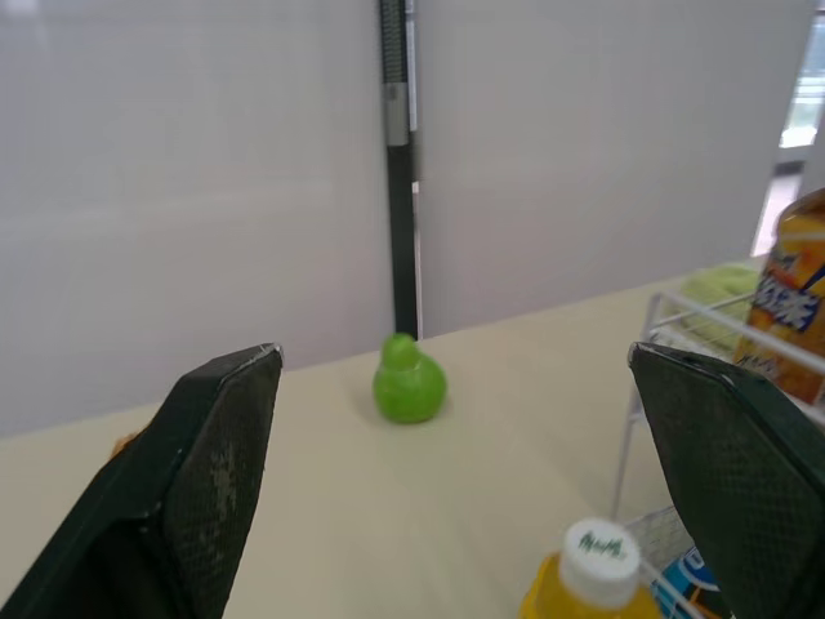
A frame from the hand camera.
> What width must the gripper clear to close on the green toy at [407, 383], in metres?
Around 0.073 meters, I'd say.
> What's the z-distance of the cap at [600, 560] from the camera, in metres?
Maybe 0.195 meters.
